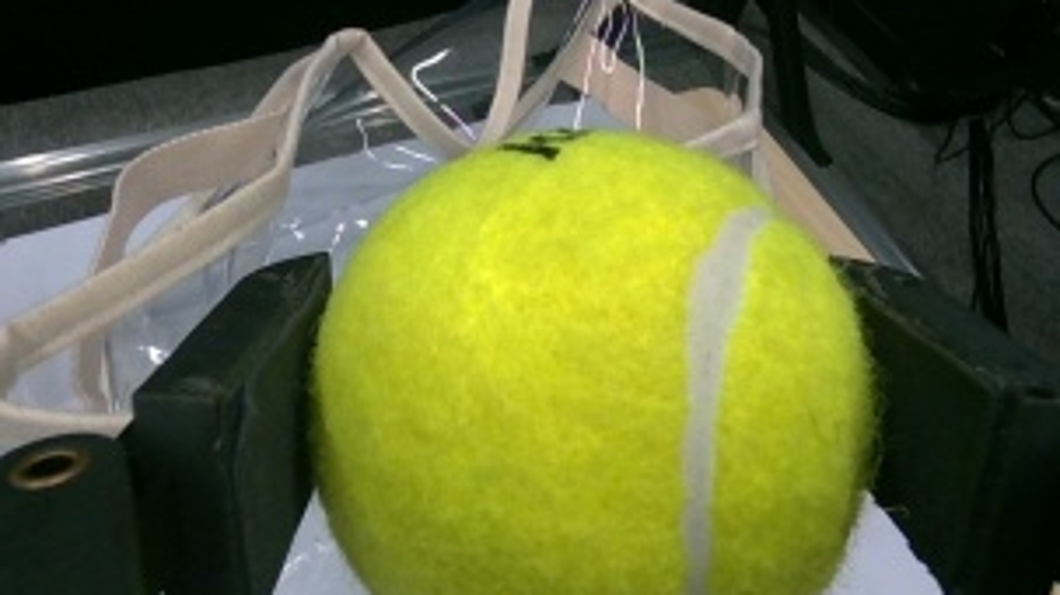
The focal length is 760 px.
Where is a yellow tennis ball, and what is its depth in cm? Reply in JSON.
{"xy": [585, 404], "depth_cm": 7.0}
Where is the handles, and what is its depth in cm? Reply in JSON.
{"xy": [253, 148], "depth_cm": 26.2}
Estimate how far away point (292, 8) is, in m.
1.206
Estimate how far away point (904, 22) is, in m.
1.476
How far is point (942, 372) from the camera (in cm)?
7.7
